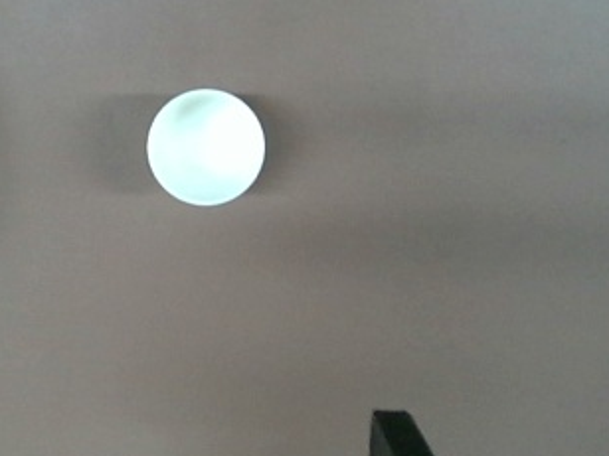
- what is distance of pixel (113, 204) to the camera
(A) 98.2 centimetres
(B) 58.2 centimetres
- B
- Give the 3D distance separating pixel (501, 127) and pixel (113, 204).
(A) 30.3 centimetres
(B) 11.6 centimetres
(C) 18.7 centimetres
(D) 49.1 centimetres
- A
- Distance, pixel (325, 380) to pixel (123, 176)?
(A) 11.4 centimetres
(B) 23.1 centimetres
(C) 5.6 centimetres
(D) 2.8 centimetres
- B
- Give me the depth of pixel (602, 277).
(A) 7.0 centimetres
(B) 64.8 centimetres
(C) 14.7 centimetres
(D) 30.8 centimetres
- B
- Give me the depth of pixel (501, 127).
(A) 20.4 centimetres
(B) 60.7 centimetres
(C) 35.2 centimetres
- B
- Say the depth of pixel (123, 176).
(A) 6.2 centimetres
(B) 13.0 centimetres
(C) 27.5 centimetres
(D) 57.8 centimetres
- D
